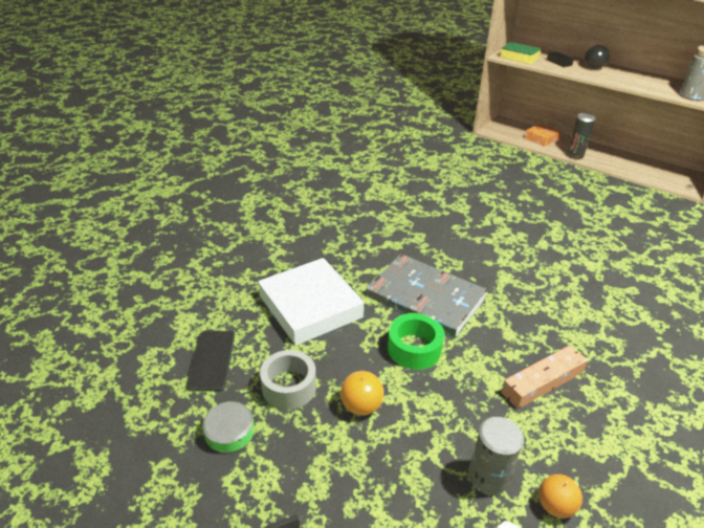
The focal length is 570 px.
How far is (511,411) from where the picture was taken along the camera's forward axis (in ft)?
3.44

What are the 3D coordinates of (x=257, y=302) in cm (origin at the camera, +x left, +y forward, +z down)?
(21.0, 126.5, 8.5)

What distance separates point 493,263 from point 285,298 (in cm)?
51.9

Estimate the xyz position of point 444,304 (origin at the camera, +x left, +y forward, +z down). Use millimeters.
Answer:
(-199, 1235, 87)

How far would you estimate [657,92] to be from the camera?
1.56m

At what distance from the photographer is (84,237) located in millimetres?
1443

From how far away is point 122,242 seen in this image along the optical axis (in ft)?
4.68

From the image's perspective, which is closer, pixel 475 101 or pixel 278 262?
pixel 278 262

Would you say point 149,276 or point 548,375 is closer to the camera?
point 548,375

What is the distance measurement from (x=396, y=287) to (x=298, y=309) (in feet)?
0.77

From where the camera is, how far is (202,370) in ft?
3.60

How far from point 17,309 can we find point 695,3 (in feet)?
6.05

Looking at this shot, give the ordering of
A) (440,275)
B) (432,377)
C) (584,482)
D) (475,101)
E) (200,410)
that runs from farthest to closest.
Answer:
(475,101), (440,275), (432,377), (200,410), (584,482)

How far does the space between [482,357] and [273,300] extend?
1.454 feet

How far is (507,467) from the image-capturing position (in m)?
0.87

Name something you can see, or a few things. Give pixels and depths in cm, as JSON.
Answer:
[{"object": "book", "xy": [426, 293], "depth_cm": 126.1}, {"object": "can", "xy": [228, 426], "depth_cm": 96.9}, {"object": "box", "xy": [310, 301], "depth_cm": 120.5}]

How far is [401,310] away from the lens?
124.2cm

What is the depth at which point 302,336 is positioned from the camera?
1.16 m
